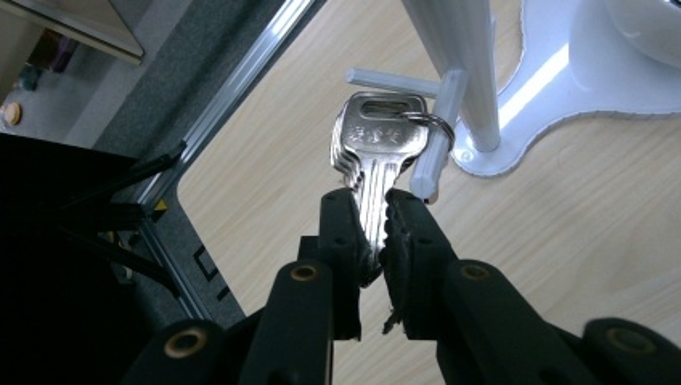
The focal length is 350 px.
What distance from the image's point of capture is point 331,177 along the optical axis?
1.134 feet

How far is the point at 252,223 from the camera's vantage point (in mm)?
383

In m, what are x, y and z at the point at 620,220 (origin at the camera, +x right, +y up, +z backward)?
(0.201, -0.020, -0.249)

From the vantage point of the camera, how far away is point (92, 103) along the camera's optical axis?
1.371m

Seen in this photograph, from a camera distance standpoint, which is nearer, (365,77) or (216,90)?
(365,77)

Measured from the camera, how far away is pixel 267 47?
1.046 m

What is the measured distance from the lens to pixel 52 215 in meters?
0.956

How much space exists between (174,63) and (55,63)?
1.947ft

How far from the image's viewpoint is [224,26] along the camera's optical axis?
111.8cm

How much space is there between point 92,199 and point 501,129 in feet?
3.923

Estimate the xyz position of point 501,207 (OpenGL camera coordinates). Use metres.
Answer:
(0.130, -0.012, -0.281)

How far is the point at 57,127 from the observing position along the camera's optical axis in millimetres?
1463

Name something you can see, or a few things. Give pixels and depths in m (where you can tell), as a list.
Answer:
- short white peg (437, 133)
- silver key (373, 161): 0.105 m

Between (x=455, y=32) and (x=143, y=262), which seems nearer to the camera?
(x=455, y=32)

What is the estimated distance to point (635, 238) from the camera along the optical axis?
0.245m

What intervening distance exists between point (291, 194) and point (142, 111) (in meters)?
1.146

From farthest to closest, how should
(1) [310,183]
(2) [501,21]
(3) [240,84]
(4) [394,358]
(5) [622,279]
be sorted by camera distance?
1. (3) [240,84]
2. (1) [310,183]
3. (4) [394,358]
4. (2) [501,21]
5. (5) [622,279]

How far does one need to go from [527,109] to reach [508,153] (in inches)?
1.41
